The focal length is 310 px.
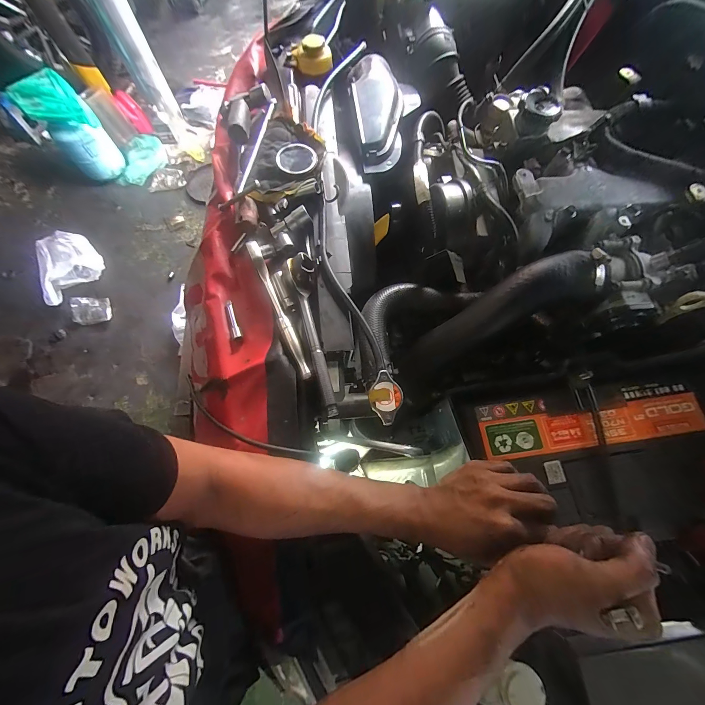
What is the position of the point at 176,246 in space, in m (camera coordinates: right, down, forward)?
(-0.924, -0.557, 1.616)

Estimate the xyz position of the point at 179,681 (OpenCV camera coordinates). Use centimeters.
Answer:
(-14.5, 27.6, 25.8)

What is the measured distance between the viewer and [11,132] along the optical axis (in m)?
1.664

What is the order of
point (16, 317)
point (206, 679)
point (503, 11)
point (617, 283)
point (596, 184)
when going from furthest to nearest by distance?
point (16, 317) > point (503, 11) > point (596, 184) > point (617, 283) > point (206, 679)

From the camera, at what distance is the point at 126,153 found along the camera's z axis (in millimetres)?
1686

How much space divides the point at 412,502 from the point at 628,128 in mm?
690

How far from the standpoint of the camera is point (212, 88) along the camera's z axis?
5.945 ft

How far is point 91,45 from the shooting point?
1.395m

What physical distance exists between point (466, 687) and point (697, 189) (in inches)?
25.36

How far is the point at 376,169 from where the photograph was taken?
53.0 centimetres

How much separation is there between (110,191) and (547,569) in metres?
2.322

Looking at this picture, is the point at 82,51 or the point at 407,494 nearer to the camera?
the point at 407,494

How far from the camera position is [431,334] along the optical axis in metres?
0.479

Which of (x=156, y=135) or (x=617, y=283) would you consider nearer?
(x=617, y=283)

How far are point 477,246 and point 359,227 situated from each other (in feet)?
0.655

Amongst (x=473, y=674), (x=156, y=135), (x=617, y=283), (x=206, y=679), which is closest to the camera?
(x=473, y=674)

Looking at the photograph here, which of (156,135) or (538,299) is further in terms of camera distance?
(156,135)

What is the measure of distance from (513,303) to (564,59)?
1.707 ft

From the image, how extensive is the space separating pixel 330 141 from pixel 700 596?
0.827m

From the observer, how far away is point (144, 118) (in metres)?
1.662

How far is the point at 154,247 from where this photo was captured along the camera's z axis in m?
1.628

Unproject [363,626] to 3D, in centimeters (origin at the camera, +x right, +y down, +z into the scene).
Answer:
(1.3, 33.4, 37.6)

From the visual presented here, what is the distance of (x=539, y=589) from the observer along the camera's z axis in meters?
0.226
